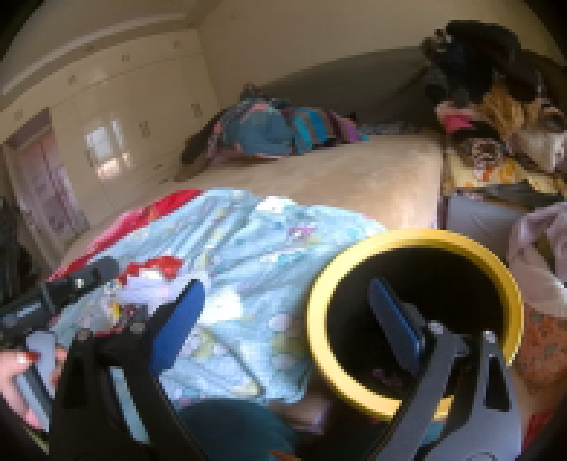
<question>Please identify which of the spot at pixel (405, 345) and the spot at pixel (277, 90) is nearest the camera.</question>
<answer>The spot at pixel (405, 345).</answer>
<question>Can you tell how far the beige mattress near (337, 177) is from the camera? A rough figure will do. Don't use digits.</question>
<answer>Sixty-seven centimetres.</answer>
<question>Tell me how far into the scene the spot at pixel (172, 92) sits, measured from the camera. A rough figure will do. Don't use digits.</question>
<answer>Two hundred thirty centimetres.</answer>
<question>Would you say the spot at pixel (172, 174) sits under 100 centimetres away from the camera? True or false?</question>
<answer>False.</answer>
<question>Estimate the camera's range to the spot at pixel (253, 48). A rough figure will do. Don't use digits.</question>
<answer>One hundred eighty-eight centimetres.</answer>
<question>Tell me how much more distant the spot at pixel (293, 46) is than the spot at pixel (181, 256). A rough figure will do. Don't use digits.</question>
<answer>One hundred fourteen centimetres.</answer>
